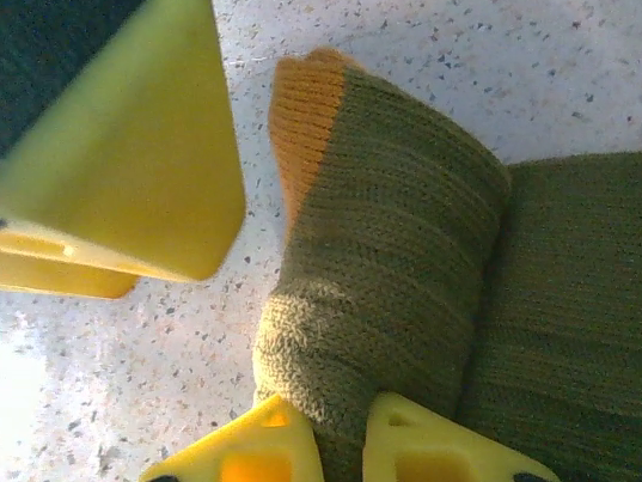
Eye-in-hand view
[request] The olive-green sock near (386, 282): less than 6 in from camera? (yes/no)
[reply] yes
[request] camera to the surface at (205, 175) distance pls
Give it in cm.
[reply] 6.2 cm
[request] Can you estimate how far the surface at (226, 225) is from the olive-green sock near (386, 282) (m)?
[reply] 0.033 m
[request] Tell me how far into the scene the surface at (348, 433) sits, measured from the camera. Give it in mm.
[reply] 75 mm
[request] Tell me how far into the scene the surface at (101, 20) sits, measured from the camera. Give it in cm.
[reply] 4.6 cm
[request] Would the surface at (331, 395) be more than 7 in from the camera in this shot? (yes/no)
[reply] no
